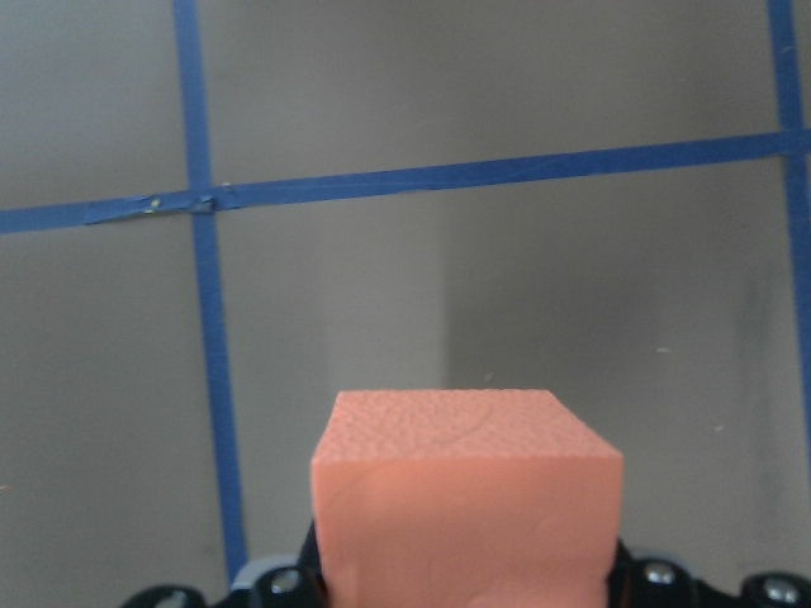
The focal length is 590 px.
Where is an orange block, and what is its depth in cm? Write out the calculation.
Pixel: (460, 499)
Edge pixels: (313, 499), (620, 499)
Apparent size = 620 - 313 = 307 px
Real size ≈ 5.8 cm
Depth = focal length * real size / apparent size = 590 * 5.8 / 307 = 11.1 cm
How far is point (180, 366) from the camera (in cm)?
24.8
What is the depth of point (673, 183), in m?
0.24
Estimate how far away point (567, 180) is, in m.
0.24
